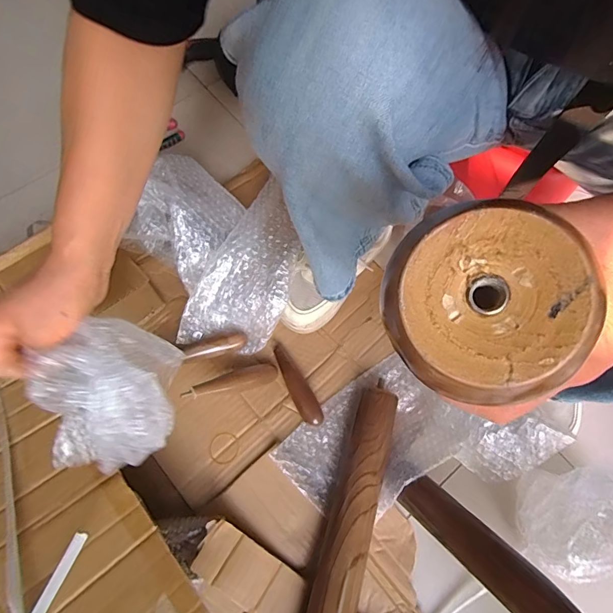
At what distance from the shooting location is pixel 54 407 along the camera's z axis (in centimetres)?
30.8

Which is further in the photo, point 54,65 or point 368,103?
point 54,65

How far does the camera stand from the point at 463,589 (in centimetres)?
47.5

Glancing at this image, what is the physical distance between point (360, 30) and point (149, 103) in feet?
0.756

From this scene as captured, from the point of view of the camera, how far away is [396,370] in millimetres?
564

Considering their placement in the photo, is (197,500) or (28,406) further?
(197,500)

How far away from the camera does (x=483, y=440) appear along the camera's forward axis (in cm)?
44.8

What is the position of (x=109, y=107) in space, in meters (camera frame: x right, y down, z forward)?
(-0.151, -0.152, 0.309)

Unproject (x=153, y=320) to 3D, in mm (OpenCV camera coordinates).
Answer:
(-222, 21, 586)

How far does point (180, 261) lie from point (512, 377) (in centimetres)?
49.7

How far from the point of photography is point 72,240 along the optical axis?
1.025 ft

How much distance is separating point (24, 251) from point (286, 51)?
49.6 cm

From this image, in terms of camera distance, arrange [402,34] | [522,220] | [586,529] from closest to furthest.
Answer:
[522,220]
[402,34]
[586,529]

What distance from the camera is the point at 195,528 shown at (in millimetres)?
475

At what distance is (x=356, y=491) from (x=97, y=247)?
37.9 centimetres

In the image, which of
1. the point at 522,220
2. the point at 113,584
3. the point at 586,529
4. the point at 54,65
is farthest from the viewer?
the point at 54,65

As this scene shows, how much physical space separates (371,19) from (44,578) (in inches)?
20.13

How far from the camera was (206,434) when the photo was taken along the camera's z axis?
0.536m

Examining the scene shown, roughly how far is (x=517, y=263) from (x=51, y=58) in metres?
1.373

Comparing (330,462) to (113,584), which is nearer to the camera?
(113,584)

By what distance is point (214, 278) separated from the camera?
55.0cm

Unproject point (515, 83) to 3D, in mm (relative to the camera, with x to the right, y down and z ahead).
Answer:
(171, -182, 322)

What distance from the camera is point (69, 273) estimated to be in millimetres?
313
